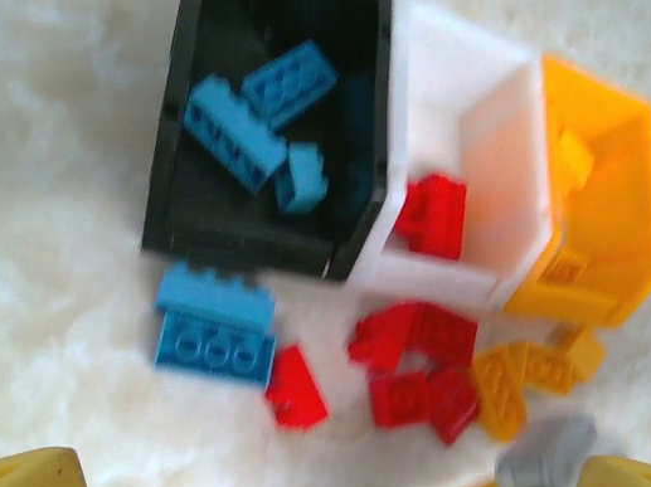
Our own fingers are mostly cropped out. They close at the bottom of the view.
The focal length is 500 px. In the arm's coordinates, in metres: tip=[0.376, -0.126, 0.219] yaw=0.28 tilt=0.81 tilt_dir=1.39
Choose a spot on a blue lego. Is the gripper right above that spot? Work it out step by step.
Blue lego: at (286, 87)
Spot straight below the gripper: (173, 439)
Error right in the picture ≈ 0.050 m
Error up in the picture ≈ 0.222 m
Picture right, in the arm's axes = (cos(yaw), sin(yaw)) = (cos(0.28), sin(0.28)) = (0.961, 0.276)
Picture up, in the arm's axes = (-sin(yaw), cos(yaw)) = (-0.276, 0.961)
Move = error right · picture right + error up · picture up = 0.050 · (0.961, 0.276) + 0.222 · (-0.276, 0.961) = (-0.013, 0.227) m
New position = tip + move = (0.376, -0.126) + (-0.013, 0.227) = (0.363, 0.101) m
Length of the move = √((-0.013)² + 0.227²) = 0.227 m
Lined up (within 0.02 m)? 0.227 ≥ 0.02, so no
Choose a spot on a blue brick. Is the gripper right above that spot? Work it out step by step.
Blue brick: at (207, 347)
Spot straight below the gripper: (173, 439)
Error right in the picture ≈ 0.011 m
Error up in the picture ≈ 0.049 m
Picture right, in the arm's axes = (cos(yaw), sin(yaw)) = (cos(0.28), sin(0.28)) = (0.961, 0.276)
Picture up, in the arm's axes = (-sin(yaw), cos(yaw)) = (-0.276, 0.961)
Move = error right · picture right + error up · picture up = 0.011 · (0.961, 0.276) + 0.049 · (-0.276, 0.961) = (-0.003, 0.050) m
New position = tip + move = (0.376, -0.126) + (-0.003, 0.050) = (0.373, -0.076) m
Length of the move = √((-0.003)² + 0.050²) = 0.050 m
Lined up (within 0.02 m)? 0.050 ≥ 0.02, so no
